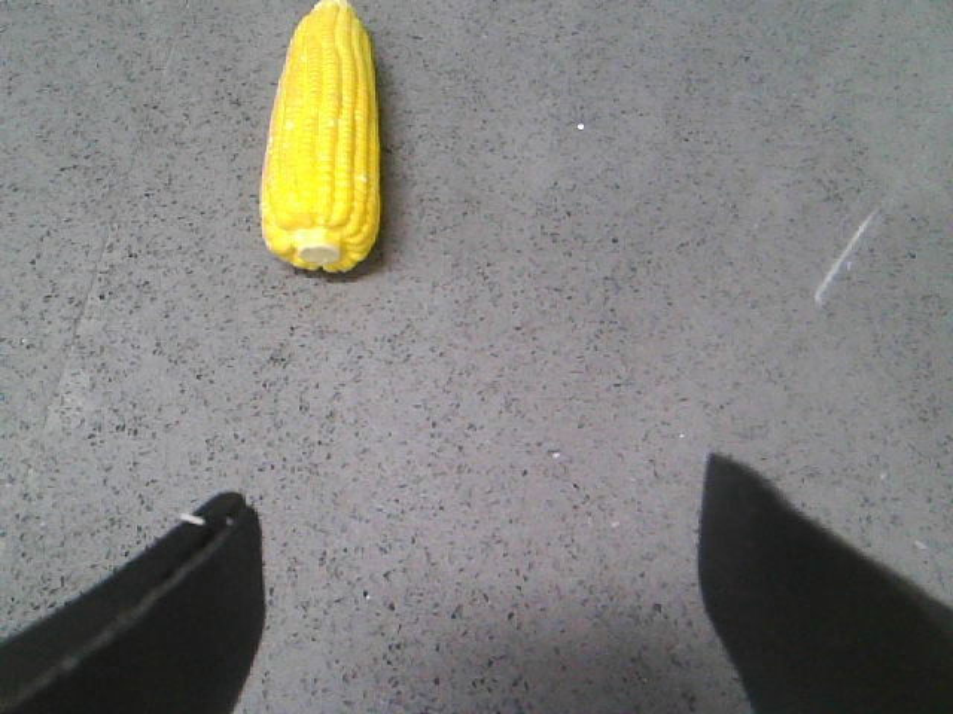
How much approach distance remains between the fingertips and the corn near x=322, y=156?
22.3 centimetres.

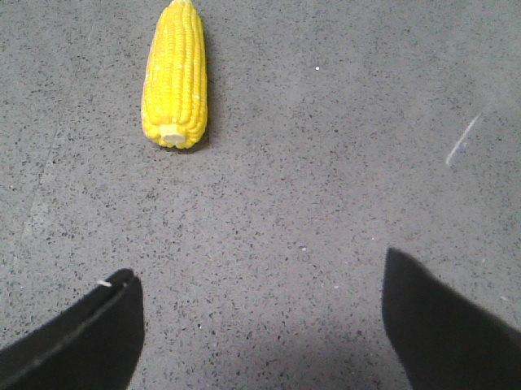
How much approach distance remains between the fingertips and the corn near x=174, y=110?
20.2 centimetres.

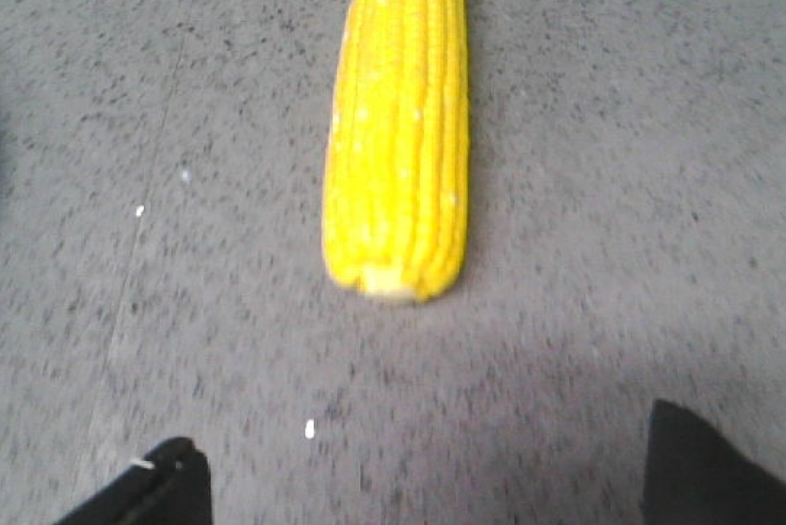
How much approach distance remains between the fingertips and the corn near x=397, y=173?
13.8 centimetres.

